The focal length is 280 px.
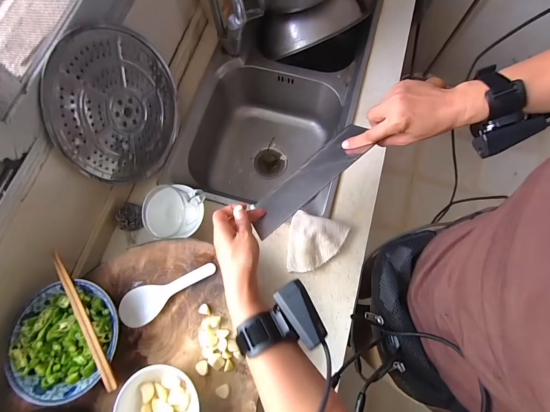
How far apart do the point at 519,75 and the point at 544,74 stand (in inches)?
0.89

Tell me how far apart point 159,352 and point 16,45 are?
0.66m

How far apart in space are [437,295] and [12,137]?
2.042 ft

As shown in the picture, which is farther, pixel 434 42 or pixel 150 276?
pixel 434 42

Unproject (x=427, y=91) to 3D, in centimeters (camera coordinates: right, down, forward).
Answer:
(19.0, -14.3, 34.5)

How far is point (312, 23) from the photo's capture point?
2.328 feet

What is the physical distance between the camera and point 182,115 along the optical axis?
2.261ft

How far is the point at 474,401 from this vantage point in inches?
12.78

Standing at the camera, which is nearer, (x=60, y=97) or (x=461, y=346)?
(x=461, y=346)

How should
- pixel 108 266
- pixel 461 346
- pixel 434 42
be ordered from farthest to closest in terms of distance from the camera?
pixel 434 42, pixel 108 266, pixel 461 346

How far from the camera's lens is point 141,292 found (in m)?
0.48

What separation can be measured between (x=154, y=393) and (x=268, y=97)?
0.79 metres

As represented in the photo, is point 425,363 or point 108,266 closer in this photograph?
point 425,363

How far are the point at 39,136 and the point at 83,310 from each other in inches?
10.97

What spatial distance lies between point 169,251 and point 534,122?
22.31 inches

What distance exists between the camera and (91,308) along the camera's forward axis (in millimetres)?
453

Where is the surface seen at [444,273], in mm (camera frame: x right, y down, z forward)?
(227, 91, 372)

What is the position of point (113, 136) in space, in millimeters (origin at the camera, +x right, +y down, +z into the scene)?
(-307, -133, 526)

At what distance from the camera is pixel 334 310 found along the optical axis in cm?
56.7

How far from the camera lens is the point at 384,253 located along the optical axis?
47.6 centimetres

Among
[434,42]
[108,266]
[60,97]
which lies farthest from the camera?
[434,42]

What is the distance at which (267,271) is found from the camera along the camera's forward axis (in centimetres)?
58.9

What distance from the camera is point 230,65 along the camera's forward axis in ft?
2.46
